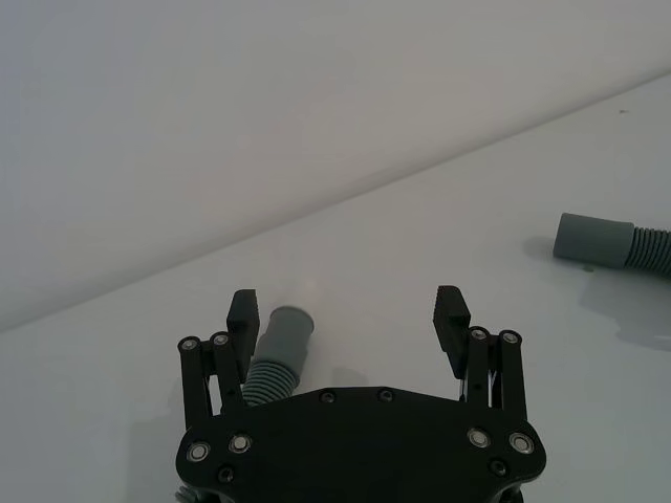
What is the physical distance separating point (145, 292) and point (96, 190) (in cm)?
7.7

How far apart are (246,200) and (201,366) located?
0.221 meters

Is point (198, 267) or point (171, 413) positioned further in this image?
point (198, 267)

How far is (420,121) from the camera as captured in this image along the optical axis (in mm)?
403

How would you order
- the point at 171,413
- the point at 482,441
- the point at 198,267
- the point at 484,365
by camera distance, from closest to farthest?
1. the point at 482,441
2. the point at 484,365
3. the point at 171,413
4. the point at 198,267

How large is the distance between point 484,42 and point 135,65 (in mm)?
312

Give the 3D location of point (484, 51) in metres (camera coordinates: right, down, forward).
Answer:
(0.146, -0.196, 0.397)

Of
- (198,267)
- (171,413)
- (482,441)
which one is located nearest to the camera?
(482,441)

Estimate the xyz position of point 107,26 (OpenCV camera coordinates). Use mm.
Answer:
(-130, -130, 234)

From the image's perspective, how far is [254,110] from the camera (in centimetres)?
30.9

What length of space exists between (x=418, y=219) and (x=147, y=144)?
0.701 ft

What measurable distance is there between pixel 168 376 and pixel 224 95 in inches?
7.55

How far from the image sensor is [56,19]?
0.221 meters

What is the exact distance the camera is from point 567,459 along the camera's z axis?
0.616 ft

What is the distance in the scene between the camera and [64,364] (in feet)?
0.768

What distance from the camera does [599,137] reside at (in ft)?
1.515

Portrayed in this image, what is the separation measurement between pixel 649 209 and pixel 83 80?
43.9cm

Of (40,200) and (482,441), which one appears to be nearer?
(482,441)

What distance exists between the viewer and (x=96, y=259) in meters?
0.299

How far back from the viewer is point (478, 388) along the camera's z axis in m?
0.129

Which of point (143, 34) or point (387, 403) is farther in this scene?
point (143, 34)

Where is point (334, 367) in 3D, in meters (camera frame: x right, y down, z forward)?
(0.000, 0.063, 0.229)

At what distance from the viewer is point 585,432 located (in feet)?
0.648
